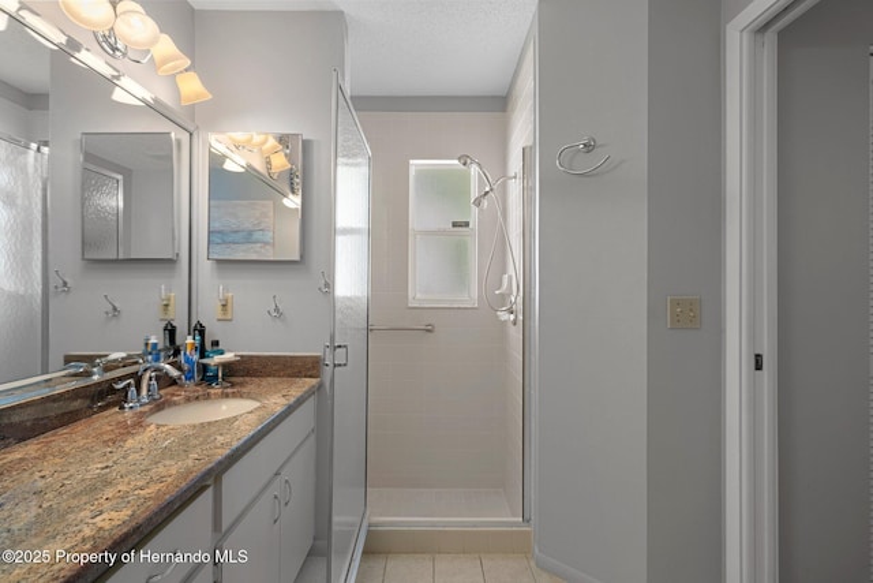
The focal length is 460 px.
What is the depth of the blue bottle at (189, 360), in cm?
193.7
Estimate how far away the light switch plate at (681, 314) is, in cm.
173.1
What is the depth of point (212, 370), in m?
1.979
